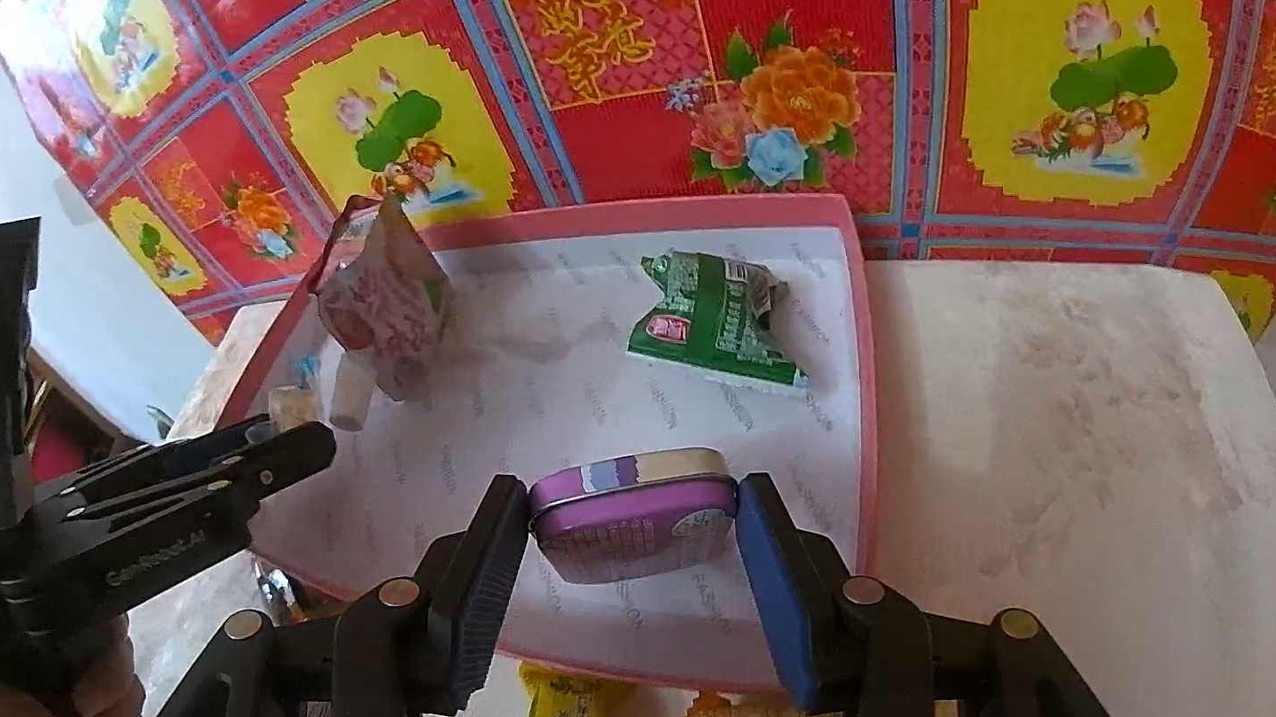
Query: the purple tin @ column 645, row 513, width
Give it in cm.
Result: Around 4.5 centimetres
